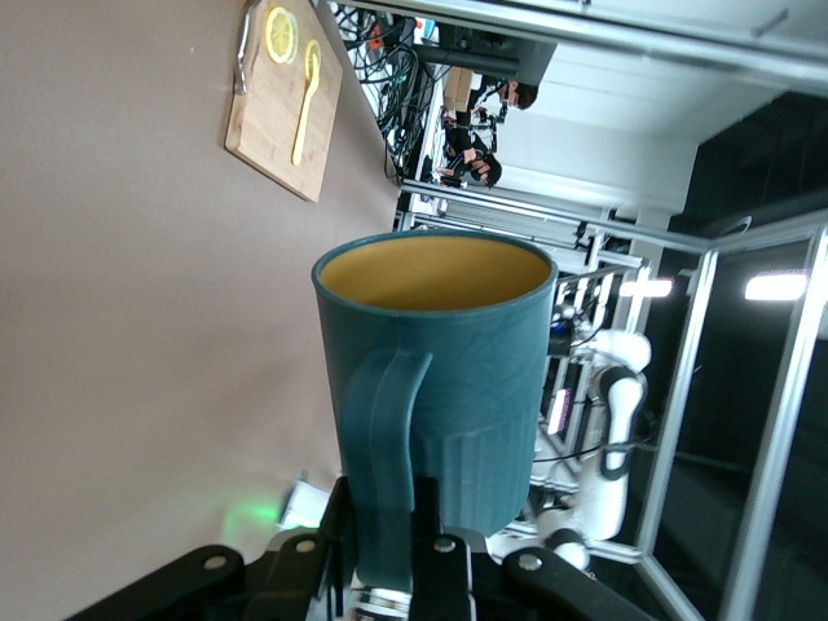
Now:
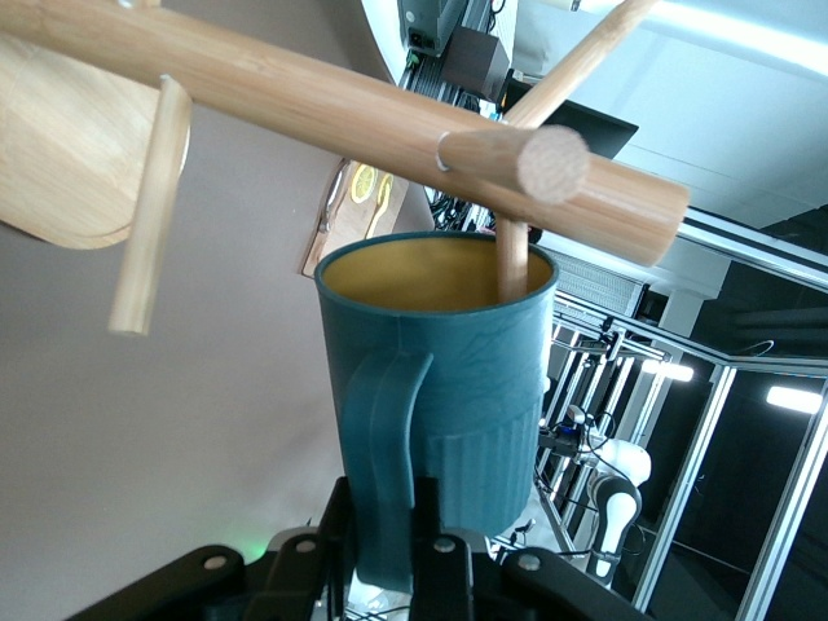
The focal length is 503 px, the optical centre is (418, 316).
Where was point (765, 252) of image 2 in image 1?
[747, 53]
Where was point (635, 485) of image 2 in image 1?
[636, 371]
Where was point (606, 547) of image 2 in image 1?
[615, 438]
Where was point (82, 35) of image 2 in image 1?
out of view
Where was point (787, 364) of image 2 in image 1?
[769, 232]
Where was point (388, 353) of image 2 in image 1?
moved
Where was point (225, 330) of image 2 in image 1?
[128, 194]
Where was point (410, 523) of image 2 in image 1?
on the gripper
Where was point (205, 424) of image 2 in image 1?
[130, 322]
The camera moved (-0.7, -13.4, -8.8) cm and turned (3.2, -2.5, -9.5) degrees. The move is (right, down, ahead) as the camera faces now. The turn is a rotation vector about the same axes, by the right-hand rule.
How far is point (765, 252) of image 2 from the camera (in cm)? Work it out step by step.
Same point in image 1: (747, 53)
Lens distortion: small
Without the rotation = (747, 53) rotated by (-3.2, 2.5, 9.5) degrees = (808, 139)
Parallax in y = 139 - 252 = -113 px
Pixels from centre = 139 - 316 = -177 px
Depth = (focal length * move down - pixels from centre * move ahead) / parallax = (503 * (-13.4) - (-177) * (-8.8)) / (-113) = (-6740.2 - 1557.6) / (-113) = -8297.8 / (-113) = 73.4 cm
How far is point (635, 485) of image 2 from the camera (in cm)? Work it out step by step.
Same point in image 1: (636, 371)
Lens distortion: small
Without the rotation = (636, 371) rotated by (-3.2, 2.5, 9.5) degrees = (650, 439)
Parallax in y = 439 - 485 = -46 px
Pixels from centre = 439 - 316 = 123 px
Depth = (focal length * move down - pixels from centre * move ahead) / parallax = (503 * (-13.4) - 123 * (-8.8)) / (-46) = (-6740.2 - (-1082.4)) / (-46) = -5657.8 / (-46) = 123.0 cm
